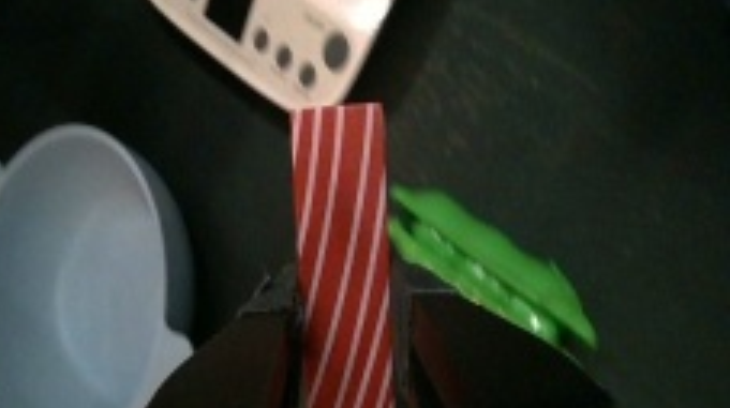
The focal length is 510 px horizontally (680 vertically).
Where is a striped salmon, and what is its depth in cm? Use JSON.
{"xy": [345, 326], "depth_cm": 13.1}
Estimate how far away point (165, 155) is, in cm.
30.4
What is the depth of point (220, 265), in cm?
28.5
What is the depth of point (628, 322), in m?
0.22
